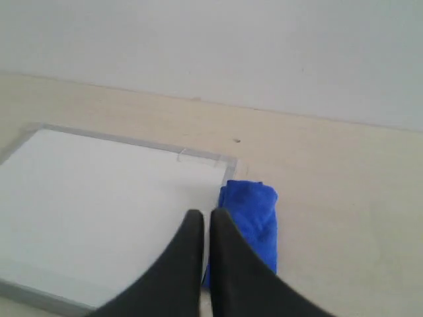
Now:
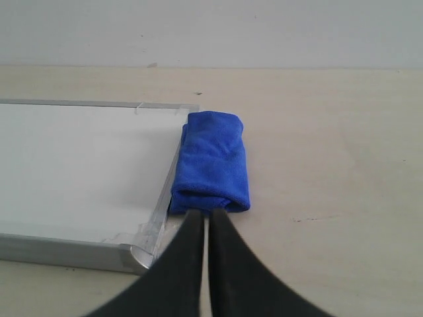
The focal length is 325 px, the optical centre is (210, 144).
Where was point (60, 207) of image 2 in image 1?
[109, 263]
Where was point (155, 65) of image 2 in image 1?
[198, 99]
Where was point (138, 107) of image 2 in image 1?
[181, 153]
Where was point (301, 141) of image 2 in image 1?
[332, 217]
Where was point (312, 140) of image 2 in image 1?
[342, 218]
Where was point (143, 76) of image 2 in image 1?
[186, 112]
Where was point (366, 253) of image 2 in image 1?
out of view
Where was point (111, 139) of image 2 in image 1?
[154, 189]
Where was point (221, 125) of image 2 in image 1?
[257, 199]
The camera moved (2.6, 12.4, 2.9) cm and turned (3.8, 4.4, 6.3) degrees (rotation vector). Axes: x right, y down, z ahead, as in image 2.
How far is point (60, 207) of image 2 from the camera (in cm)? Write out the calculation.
In image 1: (109, 263)
Lens distortion: small
Without the rotation = (109, 263) rotated by (-3.8, -4.4, -6.3) degrees = (93, 304)
Parallax in y = 304 - 207 = 97 px
Pixels from centre = 304 - 144 = 160 px
Depth = (focal length × move down - pixels from centre × move ahead) / parallax = (325 × 12.4 - 160 × 2.9) / 97 = (4030 - 464) / 97 = 3566 / 97 = 36.8 cm
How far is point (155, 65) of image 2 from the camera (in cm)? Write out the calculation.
In image 1: (198, 99)
Lens distortion: small
Without the rotation = (198, 99) rotated by (-3.8, -4.4, -6.3) degrees = (169, 124)
Parallax in y = 124 - 65 = 59 px
Pixels from centre = 124 - 144 = -20 px
Depth = (focal length × move down - pixels from centre × move ahead) / parallax = (325 × 12.4 - (-20) × 2.9) / 59 = (4030 - (-58)) / 59 = 4088 / 59 = 69.3 cm
